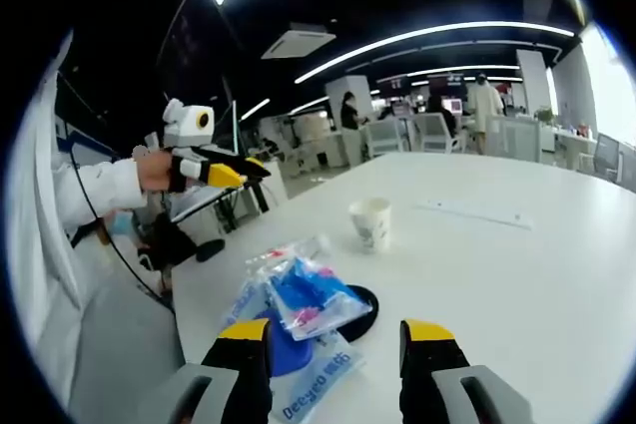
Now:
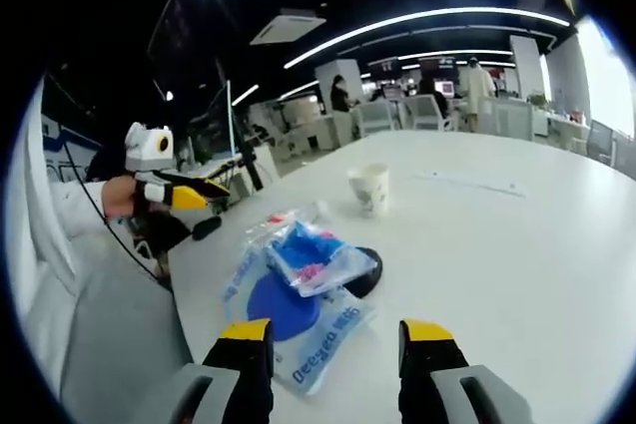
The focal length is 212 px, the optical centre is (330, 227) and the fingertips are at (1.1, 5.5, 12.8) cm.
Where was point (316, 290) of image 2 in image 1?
[309, 334]
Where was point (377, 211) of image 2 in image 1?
[378, 247]
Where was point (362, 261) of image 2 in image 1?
[357, 308]
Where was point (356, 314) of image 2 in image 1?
[347, 361]
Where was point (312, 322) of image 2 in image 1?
[304, 363]
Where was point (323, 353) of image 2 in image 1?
[312, 395]
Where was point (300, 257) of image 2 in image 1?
[297, 297]
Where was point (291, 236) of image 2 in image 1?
[290, 273]
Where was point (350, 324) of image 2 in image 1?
[340, 370]
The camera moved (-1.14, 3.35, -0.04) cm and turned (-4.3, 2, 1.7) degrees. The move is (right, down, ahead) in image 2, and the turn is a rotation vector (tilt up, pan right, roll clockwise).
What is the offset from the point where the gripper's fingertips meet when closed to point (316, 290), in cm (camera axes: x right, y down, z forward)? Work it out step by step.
Same point in image 1: (309, 334)
Lens distortion: too large to triangulate
Estimated depth ≈ 20.2 cm
Right of the camera ≈ -1.4 cm
Down from the camera ≈ 6.3 cm
From the fingertips = (right, down, depth) - fingertips = (-1.4, 6.3, 20.2) - (1.1, 5.5, 12.8) = (-2.5, 0.8, 7.4) cm
Between the fingers? no
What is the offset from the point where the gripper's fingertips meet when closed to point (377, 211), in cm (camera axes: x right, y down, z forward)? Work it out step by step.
Same point in image 1: (378, 247)
Lens distortion: small
With the camera's turn undone = (378, 247) rotated by (4.3, -2, -1.7) degrees = (370, 230)
Parallax in y = 230 - 211 = 19 px
Pixels from centre = 230 - 227 = 3 px
Depth = (focal length · move down - pixels from centre · move ahead) / parallax = (212 · 3.35 - 3 · (-0.04)) / 19 = (710.2 - (-0.12)) / 19 = 710.32 / 19 = 37.4 cm
Right of the camera ≈ 8.6 cm
Down from the camera ≈ -2.9 cm
From the fingertips = (right, down, depth) - fingertips = (8.6, -2.9, 37.4) - (1.1, 5.5, 12.8) = (7.5, -8.4, 24.6) cm
Between the fingers? no
